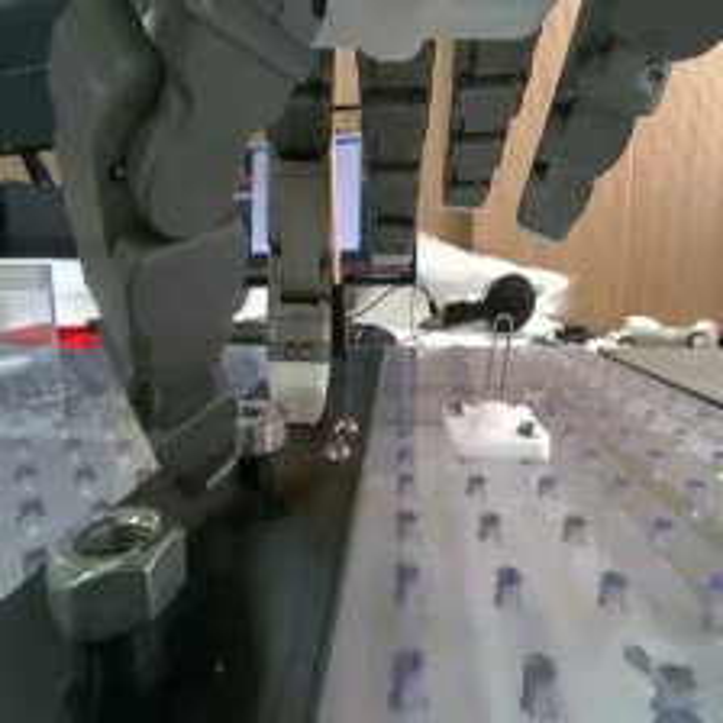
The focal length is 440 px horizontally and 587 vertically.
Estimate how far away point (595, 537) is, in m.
0.122
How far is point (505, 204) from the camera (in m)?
2.419
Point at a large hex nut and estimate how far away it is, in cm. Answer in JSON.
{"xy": [111, 576], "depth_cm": 6.5}
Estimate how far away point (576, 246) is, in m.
2.434
